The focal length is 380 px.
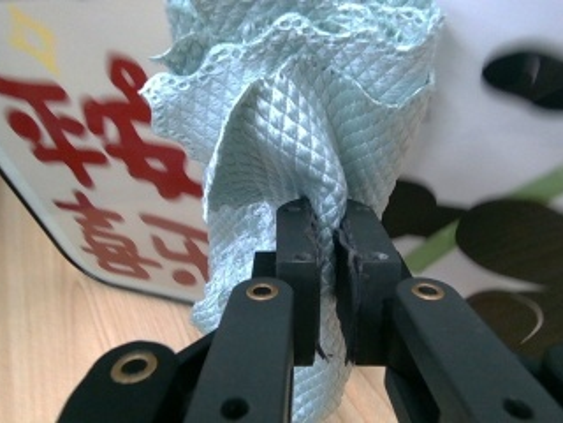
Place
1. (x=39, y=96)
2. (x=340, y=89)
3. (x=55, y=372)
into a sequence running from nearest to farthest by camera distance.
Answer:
(x=340, y=89) → (x=39, y=96) → (x=55, y=372)

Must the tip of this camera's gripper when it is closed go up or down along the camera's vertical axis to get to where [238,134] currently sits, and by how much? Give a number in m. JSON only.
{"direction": "up", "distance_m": 0.024}

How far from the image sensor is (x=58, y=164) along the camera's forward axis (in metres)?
0.164

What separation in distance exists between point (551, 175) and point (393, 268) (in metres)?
0.049

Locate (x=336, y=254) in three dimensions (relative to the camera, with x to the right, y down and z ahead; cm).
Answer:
(1.3, 1.0, 8.9)

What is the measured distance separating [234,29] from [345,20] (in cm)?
2.4

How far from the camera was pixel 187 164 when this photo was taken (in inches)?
5.27

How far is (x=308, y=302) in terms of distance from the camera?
0.075 m

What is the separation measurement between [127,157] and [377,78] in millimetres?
103

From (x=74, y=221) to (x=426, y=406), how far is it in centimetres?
18.1

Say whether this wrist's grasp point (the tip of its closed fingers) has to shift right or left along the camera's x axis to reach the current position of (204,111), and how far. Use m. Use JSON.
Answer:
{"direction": "left", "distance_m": 0.029}

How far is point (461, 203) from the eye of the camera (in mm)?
102

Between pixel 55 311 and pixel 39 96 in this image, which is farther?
pixel 55 311

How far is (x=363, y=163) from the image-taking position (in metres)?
0.087

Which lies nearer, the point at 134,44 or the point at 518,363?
the point at 518,363

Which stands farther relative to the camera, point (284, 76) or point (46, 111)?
point (46, 111)

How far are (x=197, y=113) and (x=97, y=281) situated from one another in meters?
0.183

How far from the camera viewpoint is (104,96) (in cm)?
12.7

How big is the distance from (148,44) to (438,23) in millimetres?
71

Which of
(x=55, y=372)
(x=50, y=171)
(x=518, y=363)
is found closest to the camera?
(x=518, y=363)

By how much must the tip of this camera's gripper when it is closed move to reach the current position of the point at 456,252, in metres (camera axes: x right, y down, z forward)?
(0.041, 0.006, 0.002)

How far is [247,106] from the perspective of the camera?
0.085m

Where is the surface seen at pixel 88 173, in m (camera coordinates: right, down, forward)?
(-0.080, -0.016, 0.160)

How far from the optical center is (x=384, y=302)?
0.242ft

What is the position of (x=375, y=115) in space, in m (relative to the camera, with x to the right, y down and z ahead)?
(0.019, -0.020, 0.078)

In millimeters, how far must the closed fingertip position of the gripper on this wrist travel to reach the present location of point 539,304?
73

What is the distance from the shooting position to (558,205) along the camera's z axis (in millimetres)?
92
